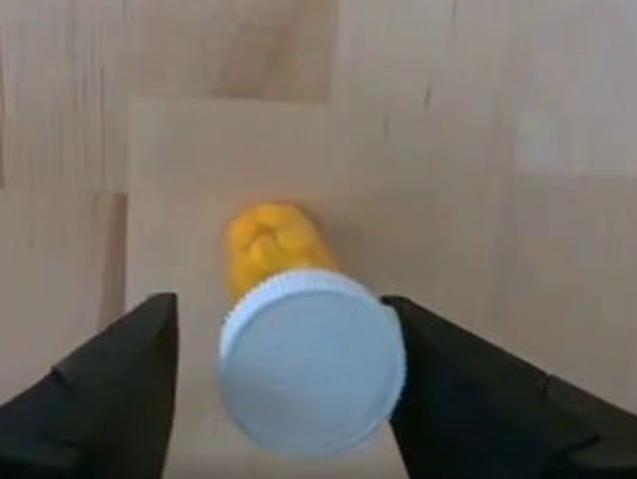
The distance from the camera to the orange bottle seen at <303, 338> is 7.3 centimeters.
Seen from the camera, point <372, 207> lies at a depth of 14.8 centimeters.
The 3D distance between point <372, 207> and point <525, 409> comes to 8.3 centimeters.
